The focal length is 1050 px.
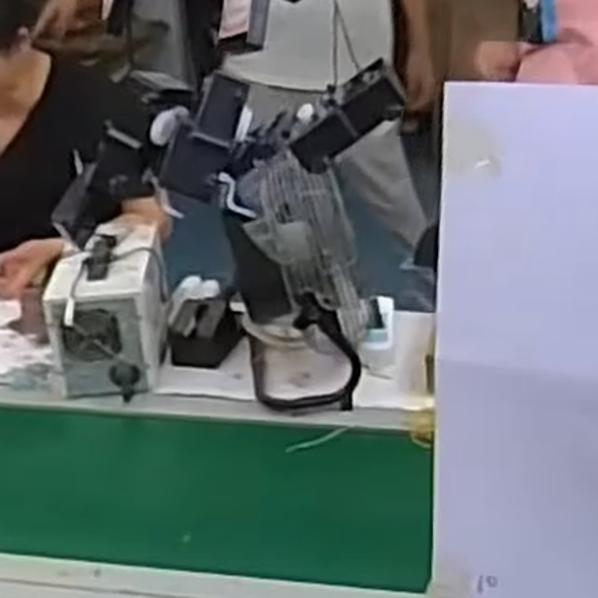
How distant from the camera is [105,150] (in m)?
0.880

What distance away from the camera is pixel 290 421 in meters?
1.357

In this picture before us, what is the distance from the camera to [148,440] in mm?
1320

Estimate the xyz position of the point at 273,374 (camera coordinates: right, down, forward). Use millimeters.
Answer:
(-35, 106, 1463)

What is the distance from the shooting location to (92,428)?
4.370ft

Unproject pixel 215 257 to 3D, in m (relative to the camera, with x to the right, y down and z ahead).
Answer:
(-0.138, -0.068, 1.749)

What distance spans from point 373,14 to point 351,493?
5.330 feet

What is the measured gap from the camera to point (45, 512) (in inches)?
50.78

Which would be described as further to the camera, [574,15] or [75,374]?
[574,15]

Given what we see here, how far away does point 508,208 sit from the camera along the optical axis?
0.839 meters

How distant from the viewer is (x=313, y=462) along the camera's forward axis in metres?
1.268

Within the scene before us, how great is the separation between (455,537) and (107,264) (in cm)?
68.5

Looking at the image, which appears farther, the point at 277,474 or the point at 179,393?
the point at 179,393

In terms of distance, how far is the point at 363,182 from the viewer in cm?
250.7

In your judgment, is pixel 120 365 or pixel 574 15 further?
pixel 574 15

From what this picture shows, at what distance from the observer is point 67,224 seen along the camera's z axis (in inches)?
36.20

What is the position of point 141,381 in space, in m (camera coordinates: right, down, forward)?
(-0.209, 0.110, 1.411)

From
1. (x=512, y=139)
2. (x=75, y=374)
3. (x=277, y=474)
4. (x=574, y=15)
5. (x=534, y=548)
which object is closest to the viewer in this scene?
(x=512, y=139)

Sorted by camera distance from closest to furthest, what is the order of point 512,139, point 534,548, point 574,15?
point 512,139 < point 534,548 < point 574,15

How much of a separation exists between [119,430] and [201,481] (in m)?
0.125

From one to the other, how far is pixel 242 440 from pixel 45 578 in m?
0.303

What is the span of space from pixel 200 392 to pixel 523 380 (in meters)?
0.636

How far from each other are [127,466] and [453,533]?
0.507 metres
